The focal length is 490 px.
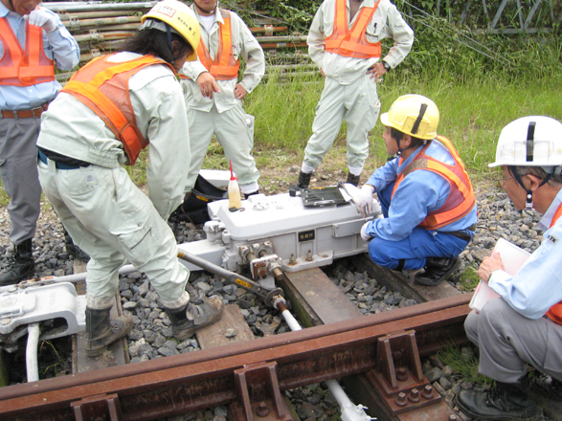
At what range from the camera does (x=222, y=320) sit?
3280mm

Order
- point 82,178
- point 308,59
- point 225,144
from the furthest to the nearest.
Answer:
1. point 308,59
2. point 225,144
3. point 82,178

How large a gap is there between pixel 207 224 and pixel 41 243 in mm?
1661

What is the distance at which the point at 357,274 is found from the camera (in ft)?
12.8

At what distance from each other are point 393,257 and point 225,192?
75.6 inches

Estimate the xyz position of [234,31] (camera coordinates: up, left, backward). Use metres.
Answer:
(1.62, 0.42, -4.47)

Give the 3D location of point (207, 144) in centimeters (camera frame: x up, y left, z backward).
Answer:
(62, 69, -465)

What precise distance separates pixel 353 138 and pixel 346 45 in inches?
36.7

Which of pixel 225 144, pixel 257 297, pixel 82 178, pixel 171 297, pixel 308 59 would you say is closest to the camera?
pixel 82 178

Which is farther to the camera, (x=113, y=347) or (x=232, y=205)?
(x=232, y=205)

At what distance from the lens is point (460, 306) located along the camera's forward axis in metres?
2.93

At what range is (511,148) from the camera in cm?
222

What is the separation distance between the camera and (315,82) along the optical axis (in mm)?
7784

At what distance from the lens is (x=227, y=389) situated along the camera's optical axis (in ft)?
8.19

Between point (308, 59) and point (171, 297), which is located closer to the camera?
point (171, 297)

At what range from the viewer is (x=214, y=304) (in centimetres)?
331

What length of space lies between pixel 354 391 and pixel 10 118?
9.82 ft

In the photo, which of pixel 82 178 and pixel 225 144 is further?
pixel 225 144

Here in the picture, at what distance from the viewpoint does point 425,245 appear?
3.40m

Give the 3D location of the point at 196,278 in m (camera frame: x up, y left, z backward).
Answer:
(-0.53, 0.65, -3.82)

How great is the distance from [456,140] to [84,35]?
564cm

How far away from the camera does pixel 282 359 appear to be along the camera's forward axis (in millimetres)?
2506

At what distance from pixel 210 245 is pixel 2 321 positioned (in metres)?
1.47
